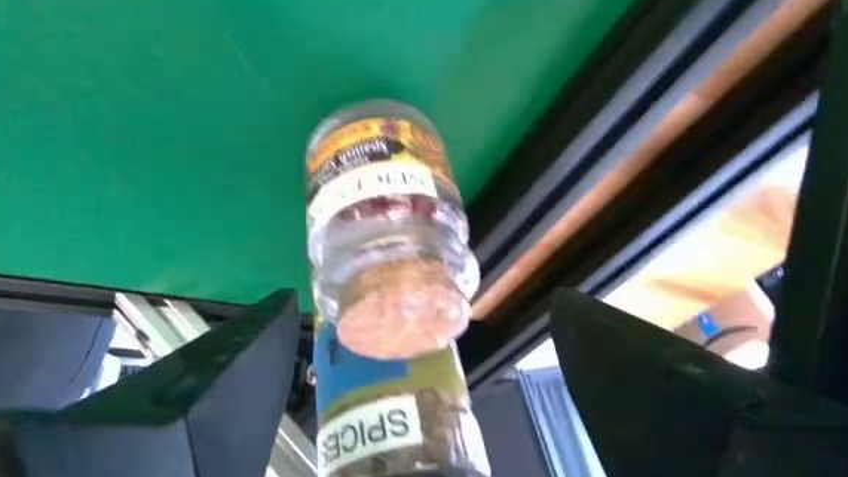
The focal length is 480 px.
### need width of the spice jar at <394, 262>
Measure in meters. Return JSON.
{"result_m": 0.038}

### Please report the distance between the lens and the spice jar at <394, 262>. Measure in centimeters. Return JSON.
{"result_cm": 10.3}

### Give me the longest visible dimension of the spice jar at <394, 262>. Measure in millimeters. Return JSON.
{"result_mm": 67}

